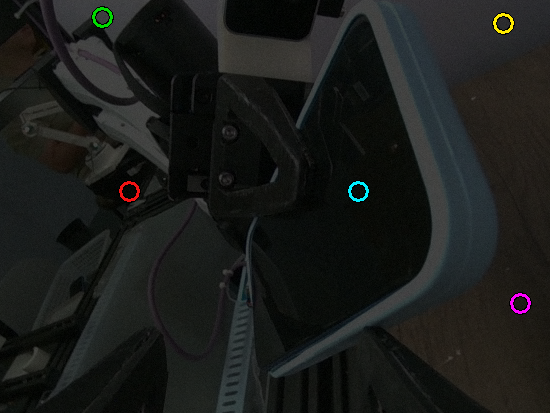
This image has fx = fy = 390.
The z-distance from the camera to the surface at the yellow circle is 0.606m.
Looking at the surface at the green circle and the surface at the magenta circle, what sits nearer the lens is the surface at the magenta circle.
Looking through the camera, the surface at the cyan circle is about 0.097m away.
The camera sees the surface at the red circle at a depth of 1.480m.
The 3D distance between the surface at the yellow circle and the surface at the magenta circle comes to 0.469m.
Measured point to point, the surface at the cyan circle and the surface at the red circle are 1.502m apart.
